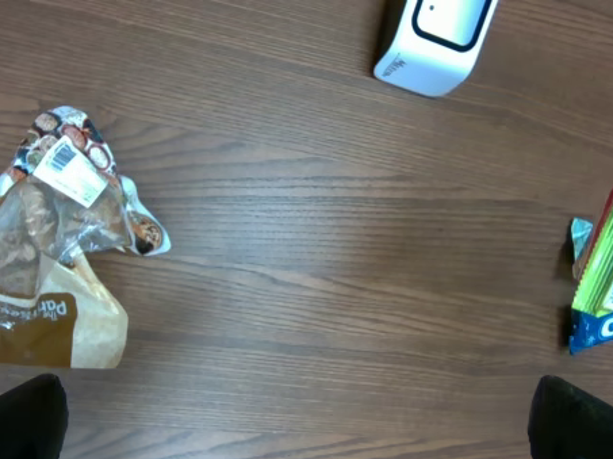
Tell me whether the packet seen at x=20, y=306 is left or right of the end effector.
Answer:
Left
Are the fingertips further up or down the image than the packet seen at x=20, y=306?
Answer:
Down
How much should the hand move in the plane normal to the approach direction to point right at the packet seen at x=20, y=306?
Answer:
21.4 cm to the left; 12.4 cm down
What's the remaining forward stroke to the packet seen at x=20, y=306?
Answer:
21.8 cm
